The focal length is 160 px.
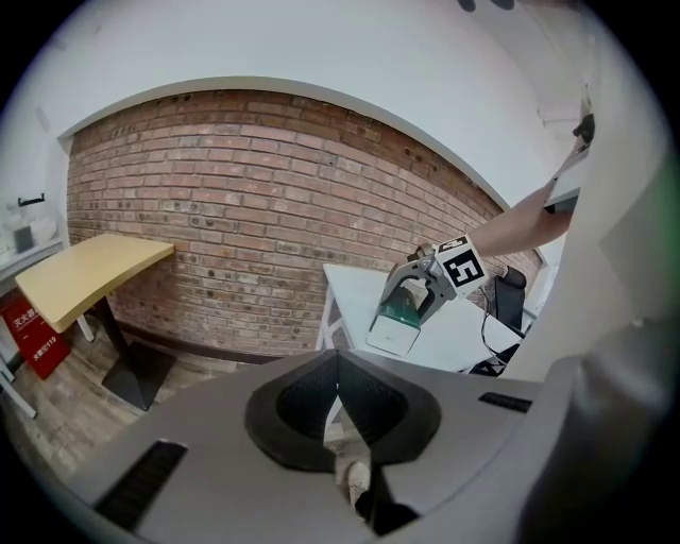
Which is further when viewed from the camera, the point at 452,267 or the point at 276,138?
the point at 276,138

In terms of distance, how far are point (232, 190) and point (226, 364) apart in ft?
3.291

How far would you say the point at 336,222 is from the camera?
0.704m

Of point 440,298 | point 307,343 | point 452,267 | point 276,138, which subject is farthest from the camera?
point 307,343

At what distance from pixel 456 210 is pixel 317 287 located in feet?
3.093

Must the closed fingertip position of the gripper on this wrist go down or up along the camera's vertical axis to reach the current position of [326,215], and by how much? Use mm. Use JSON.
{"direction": "up", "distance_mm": 304}

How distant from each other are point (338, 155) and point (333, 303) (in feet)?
2.079

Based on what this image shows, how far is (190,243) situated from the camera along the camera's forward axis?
1.897ft

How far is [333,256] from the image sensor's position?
76.0 centimetres

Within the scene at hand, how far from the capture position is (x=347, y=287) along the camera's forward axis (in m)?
0.563

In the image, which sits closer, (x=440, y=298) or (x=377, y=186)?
(x=440, y=298)

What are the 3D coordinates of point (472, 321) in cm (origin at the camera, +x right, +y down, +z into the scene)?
(53.0, 19.8, 52.3)

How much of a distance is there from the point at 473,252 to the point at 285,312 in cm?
82.1

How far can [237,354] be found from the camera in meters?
0.845

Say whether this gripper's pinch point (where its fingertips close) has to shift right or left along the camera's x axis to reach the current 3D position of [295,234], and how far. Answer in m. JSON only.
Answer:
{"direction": "left", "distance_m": 0.200}

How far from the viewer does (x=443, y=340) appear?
14.66 inches

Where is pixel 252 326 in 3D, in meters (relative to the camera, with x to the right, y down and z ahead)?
(-0.482, 0.302, 0.800)

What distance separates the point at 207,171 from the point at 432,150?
1.038 m

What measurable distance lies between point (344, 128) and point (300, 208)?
0.410 meters

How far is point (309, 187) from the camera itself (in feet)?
2.050

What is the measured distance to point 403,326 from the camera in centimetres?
27.3

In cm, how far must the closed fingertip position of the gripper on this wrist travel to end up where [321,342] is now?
73.4

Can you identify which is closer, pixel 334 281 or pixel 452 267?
pixel 452 267

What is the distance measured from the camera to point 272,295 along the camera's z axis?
76.3cm

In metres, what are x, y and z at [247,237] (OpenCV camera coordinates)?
(-0.404, -0.151, 0.638)

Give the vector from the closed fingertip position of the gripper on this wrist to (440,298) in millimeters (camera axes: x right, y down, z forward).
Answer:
(185, -4, 167)

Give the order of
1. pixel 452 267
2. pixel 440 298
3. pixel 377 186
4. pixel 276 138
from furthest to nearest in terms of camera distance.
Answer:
pixel 377 186, pixel 276 138, pixel 440 298, pixel 452 267
